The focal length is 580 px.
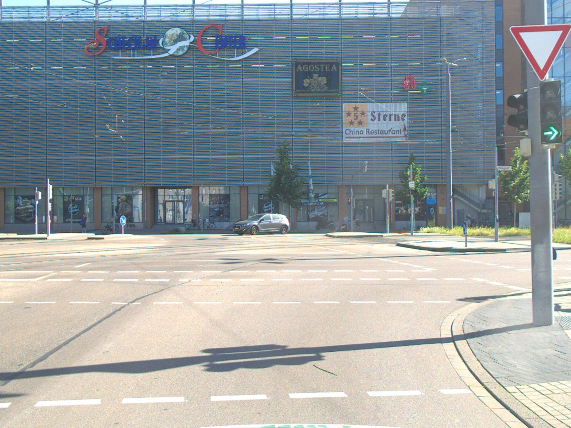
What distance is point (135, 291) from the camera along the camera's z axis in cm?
1101

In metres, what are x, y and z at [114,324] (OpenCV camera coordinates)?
(-2.38, 1.46, 7.95)

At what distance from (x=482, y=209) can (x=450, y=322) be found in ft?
191

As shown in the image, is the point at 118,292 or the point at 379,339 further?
the point at 118,292

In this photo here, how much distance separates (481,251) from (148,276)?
1396 cm

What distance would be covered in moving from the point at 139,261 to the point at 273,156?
4579 cm

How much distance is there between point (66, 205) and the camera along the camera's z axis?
6295 cm

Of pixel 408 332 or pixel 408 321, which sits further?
pixel 408 321

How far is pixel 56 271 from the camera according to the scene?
46.8ft

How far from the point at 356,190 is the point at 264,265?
49893 mm

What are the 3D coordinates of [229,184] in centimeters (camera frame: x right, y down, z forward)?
(-608, -309, 6253)

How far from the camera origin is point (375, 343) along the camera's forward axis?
23.1 feet

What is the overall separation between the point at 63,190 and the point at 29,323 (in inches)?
2321

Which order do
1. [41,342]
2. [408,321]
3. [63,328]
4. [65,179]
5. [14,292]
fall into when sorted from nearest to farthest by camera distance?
[41,342], [63,328], [408,321], [14,292], [65,179]

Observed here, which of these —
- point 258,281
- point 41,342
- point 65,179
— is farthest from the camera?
point 65,179

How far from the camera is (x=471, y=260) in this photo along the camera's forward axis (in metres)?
18.3

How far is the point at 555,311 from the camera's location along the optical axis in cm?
891

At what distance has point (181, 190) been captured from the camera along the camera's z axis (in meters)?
65.2

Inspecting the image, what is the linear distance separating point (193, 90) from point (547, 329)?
58250 millimetres

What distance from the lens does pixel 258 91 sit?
62393 millimetres

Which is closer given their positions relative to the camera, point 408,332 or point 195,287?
point 408,332

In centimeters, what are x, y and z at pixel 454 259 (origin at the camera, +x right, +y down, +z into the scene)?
(539, 139, 1846)

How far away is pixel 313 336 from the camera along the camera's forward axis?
7371 millimetres
